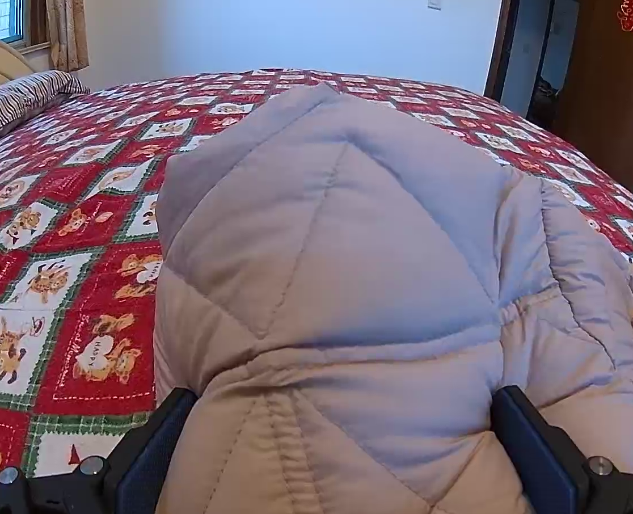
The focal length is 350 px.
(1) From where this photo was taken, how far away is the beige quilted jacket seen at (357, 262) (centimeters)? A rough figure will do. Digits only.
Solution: 10
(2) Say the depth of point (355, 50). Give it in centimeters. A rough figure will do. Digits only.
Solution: 179
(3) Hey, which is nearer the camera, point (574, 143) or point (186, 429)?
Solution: point (186, 429)
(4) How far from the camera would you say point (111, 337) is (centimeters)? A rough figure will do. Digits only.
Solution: 18
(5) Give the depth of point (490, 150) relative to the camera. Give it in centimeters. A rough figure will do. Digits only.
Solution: 48
